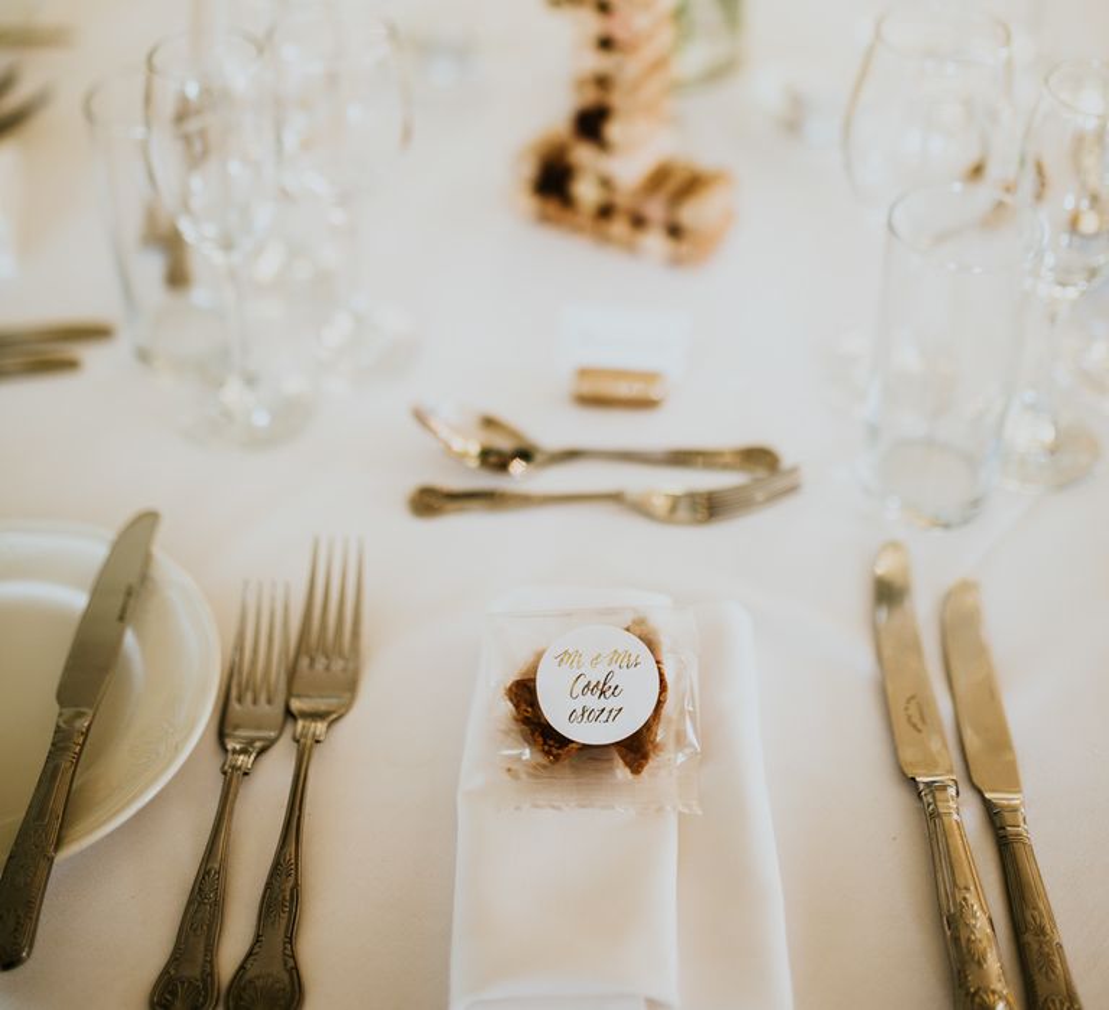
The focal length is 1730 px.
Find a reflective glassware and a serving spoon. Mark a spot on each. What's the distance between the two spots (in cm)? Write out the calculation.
Reflective glassware: pixel (224, 208), depth ≈ 79.3 cm
Serving spoon: pixel (530, 455), depth ≈ 81.3 cm
Difference across the image ≈ 18.0 cm
Depth difference = 81.3 - 79.3 = 2.0 cm
Total distance = √(difference across the image² + depth difference²) = √(18.0² + 2.0²) = 18.1 cm
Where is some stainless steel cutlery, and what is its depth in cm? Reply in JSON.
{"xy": [934, 789], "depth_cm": 67.1}
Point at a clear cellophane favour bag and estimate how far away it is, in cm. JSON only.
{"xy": [586, 709], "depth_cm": 65.1}
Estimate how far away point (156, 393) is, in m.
0.862
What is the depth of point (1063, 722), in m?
0.703
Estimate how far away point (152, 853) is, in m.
0.664
